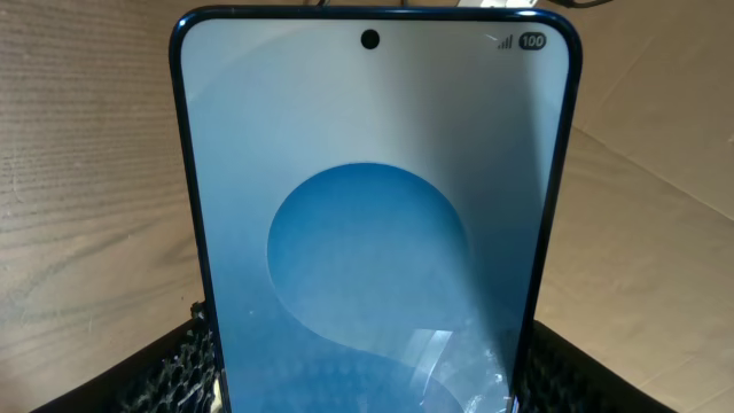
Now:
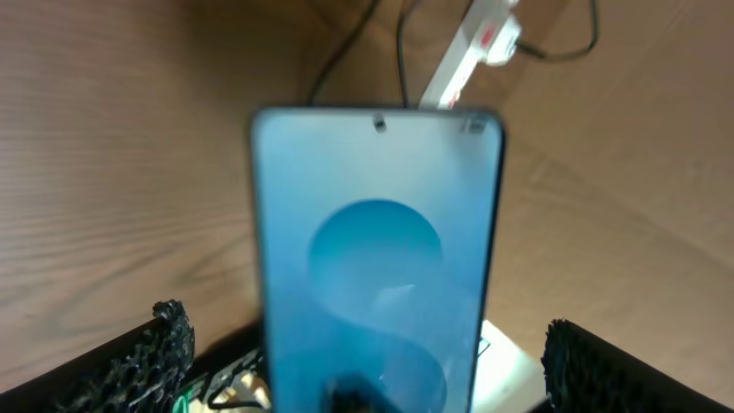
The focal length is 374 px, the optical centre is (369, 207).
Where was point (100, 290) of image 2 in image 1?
[63, 273]
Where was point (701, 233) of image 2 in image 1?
out of view
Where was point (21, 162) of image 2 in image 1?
out of view
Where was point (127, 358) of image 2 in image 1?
on the gripper
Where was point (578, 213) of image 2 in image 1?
[596, 185]
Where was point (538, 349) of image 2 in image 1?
hidden
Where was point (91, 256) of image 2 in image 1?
[43, 234]
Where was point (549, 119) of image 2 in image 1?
hidden
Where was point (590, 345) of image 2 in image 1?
on the gripper
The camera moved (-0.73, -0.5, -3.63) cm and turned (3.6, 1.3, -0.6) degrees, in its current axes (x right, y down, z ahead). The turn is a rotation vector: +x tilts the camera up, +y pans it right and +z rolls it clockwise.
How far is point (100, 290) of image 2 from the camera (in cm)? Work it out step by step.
Same point in image 1: (63, 273)
Lens distortion: small
Corrected for the turn = (63, 273) rotated by (-3.6, -1.3, 0.6) degrees = (44, 296)
Disparity in x = 44 - 100 = -56 px
Pixels from centre = 44 - 369 = -325 px
Depth = (focal length * move right - pixels from centre * move ahead) / disparity = (374 * (-0.73) - (-325) * (-3.63)) / (-56) = (-273.02 - 1179.75) / (-56) = -1452.77 / (-56) = 25.9 cm
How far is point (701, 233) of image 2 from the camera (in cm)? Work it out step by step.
Same point in image 1: out of view, so can't triangulate
Estimated depth: about 67.8 cm
